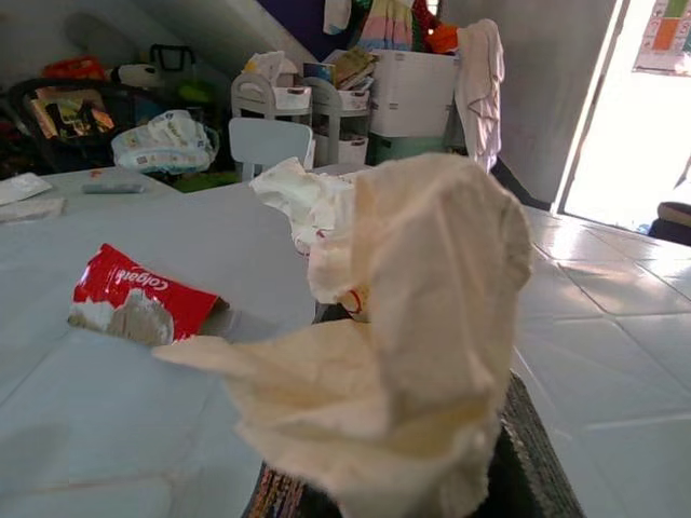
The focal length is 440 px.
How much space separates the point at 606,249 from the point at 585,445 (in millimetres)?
380

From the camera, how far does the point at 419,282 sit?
6.8 centimetres

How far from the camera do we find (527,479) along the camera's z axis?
2.54 inches

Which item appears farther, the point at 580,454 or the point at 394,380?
the point at 580,454

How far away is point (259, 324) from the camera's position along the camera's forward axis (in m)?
0.33

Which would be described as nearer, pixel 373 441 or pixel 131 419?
pixel 373 441

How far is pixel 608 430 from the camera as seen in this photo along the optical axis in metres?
0.26

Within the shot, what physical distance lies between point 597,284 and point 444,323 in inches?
18.22

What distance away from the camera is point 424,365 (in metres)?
0.07

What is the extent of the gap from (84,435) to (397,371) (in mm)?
227

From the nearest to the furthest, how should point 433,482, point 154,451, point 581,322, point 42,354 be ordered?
point 433,482
point 154,451
point 42,354
point 581,322

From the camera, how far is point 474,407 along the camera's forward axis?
67mm

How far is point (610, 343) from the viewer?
348 mm

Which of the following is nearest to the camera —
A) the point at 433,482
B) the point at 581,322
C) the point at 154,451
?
the point at 433,482

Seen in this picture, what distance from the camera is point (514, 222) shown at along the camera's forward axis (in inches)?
3.06

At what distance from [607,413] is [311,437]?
276mm

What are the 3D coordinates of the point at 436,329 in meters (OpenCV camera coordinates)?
(0.014, 0.012, 0.067)

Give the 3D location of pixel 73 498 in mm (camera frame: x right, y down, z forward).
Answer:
(-120, 111, 195)

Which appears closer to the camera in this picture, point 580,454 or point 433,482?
point 433,482

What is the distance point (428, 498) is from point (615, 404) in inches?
10.98

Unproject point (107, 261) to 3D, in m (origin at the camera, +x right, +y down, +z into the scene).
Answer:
(-0.171, 0.008, 0.317)

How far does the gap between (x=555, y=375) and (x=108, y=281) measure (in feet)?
1.05

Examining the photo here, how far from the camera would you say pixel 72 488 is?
19.8 cm
